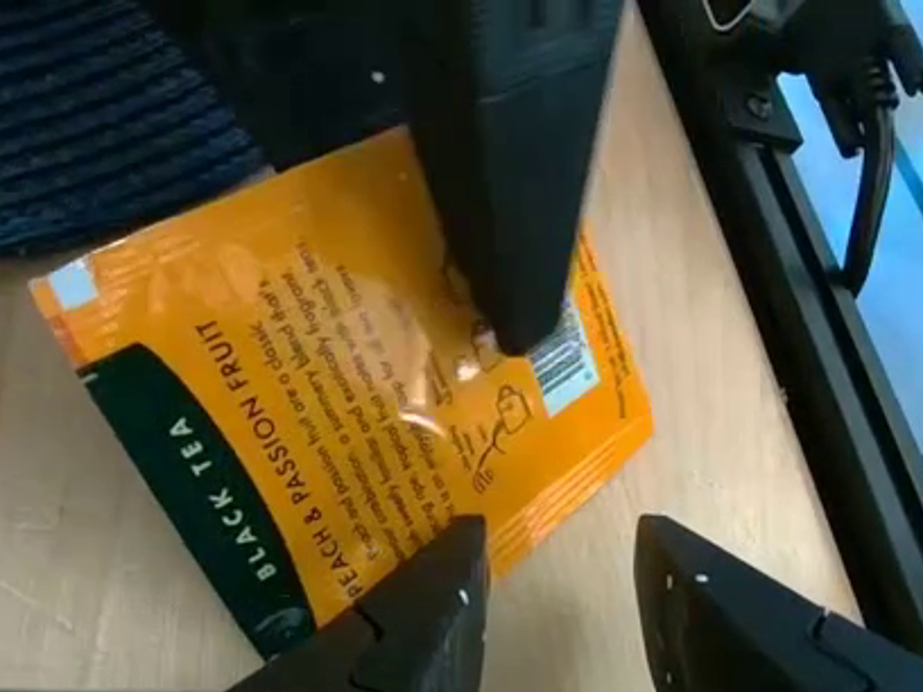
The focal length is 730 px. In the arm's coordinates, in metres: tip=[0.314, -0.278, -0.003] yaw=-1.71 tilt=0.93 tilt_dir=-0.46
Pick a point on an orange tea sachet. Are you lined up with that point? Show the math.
Orange tea sachet: at (313, 408)
Going straight down, the gripper lands at: (534, 549)
Error right in the picture ≈ -0.038 m
Error up in the picture ≈ 0.009 m
Picture right, in the arm's axes = (cos(yaw), sin(yaw)) = (cos(-1.71), sin(-1.71)) = (-0.139, -0.990)
Picture up, in the arm's axes = (-sin(yaw), cos(yaw)) = (0.990, -0.139)
Move = error right × picture right + error up × picture up = -0.038 × (-0.139, -0.990) + 0.009 × (0.990, -0.139) = (0.014, 0.036) m
Goal = tip + move = (0.314, -0.278) + (0.014, 0.036) = (0.328, -0.242) m
Length of the move = √(0.014² + 0.036²) = 0.039 m
Lined up (within 0.02 m)? 0.039 ≥ 0.02, so no
